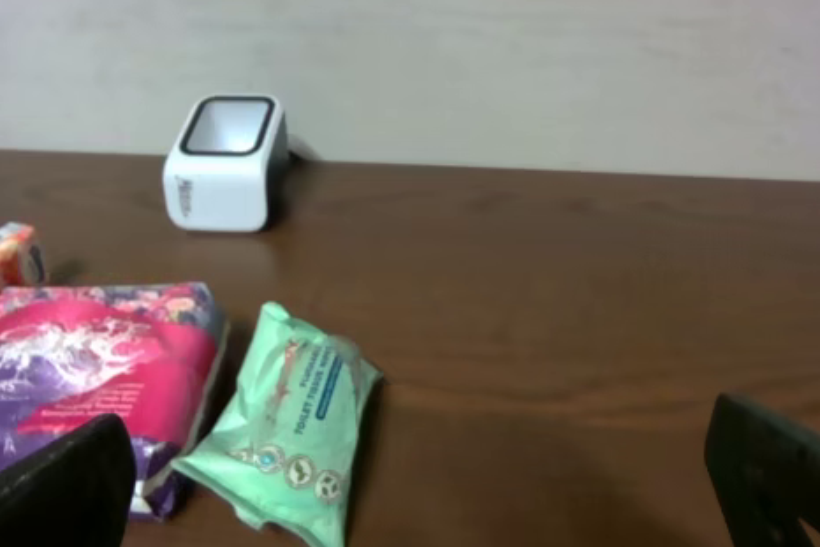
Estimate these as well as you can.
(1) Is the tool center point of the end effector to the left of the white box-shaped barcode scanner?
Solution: Nope
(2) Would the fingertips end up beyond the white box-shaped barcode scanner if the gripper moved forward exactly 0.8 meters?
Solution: Yep
